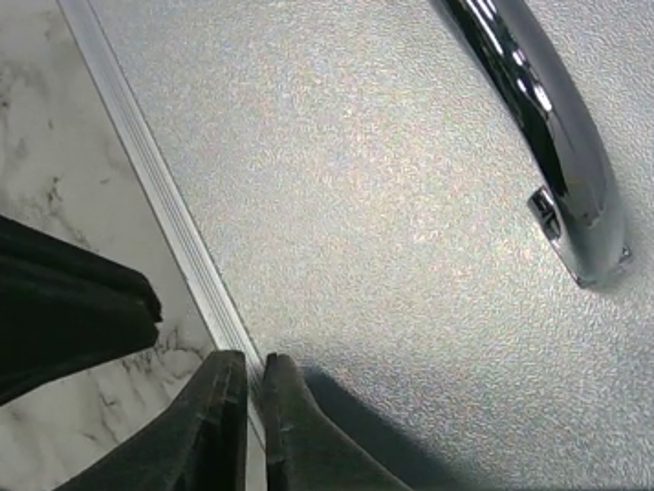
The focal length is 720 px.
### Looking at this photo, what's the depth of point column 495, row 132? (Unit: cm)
14.4 cm

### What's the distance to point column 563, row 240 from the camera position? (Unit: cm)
12.1 cm

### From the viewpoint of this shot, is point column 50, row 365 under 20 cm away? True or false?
true

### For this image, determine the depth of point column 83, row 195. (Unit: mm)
386 mm

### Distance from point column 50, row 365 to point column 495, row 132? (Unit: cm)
11.0 cm

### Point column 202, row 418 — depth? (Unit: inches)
3.9 in

